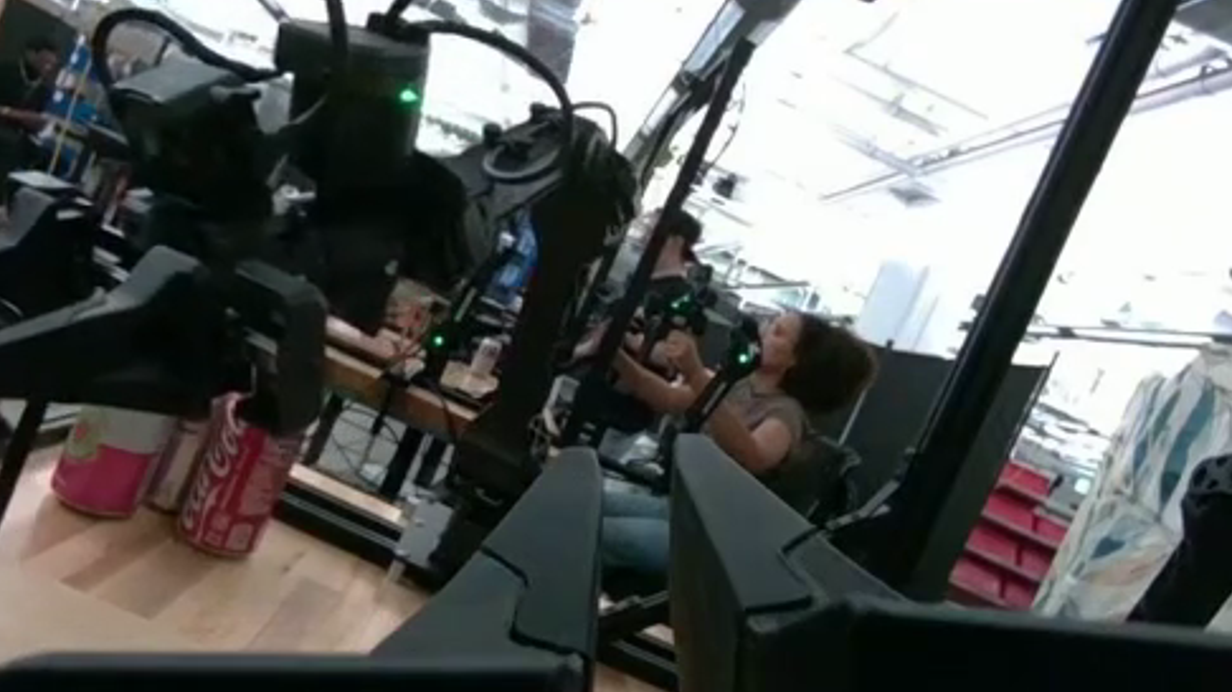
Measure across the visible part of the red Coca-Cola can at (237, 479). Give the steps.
True size ≈ 6.6 cm
Endpoints: (197, 466), (279, 493)
Size in the image = √((279 − 197)² + (493 − 466)²) = 86 px
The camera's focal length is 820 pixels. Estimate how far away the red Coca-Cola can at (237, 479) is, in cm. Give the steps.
Depth = focal length × true size / size in the image = 820 × 6.6 / 86 = 62.9 cm
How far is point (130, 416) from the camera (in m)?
0.61
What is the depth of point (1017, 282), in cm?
76.0
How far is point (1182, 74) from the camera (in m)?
3.30
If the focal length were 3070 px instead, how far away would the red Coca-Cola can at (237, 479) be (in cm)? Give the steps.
Depth = focal length × true size / size in the image = 3070 × 6.6 / 86 = 235.6 cm
